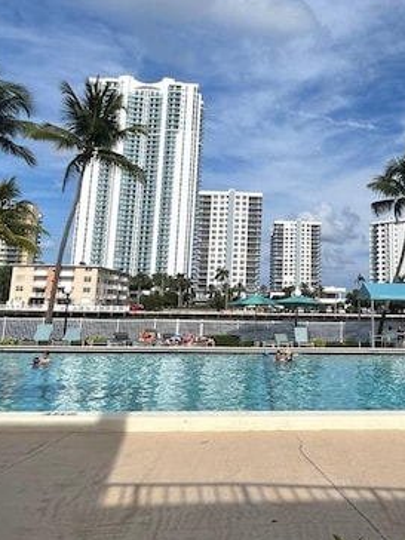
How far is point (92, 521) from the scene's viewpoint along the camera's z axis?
427 cm

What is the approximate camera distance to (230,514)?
168 inches

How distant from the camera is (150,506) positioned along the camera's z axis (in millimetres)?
4544

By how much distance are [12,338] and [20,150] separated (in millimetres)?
7338

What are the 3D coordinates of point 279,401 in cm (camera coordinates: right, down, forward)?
(162, 260, 1212)

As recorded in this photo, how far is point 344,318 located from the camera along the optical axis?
2707 cm

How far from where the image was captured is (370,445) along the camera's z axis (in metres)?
6.19

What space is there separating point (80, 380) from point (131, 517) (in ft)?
36.8

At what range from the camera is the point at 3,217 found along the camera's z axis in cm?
2331

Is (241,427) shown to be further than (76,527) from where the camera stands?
Yes

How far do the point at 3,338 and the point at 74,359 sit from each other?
584 cm

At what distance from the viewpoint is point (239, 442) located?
650 centimetres

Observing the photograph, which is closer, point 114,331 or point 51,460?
point 51,460

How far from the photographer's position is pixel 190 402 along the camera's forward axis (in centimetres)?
1228

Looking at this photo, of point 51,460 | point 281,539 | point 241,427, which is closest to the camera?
point 281,539

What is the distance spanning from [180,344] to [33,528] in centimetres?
1706

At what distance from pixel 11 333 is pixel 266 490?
2175cm

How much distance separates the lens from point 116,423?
7.24 meters

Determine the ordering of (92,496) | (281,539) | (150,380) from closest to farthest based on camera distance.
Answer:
(281,539) < (92,496) < (150,380)

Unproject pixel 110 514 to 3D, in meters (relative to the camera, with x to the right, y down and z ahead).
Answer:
(-0.59, 1.65, 4.41)

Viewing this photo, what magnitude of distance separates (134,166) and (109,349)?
773cm

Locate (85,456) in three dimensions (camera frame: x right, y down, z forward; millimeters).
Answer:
(-1053, 1732, 6097)

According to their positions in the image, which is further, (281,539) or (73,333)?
(73,333)
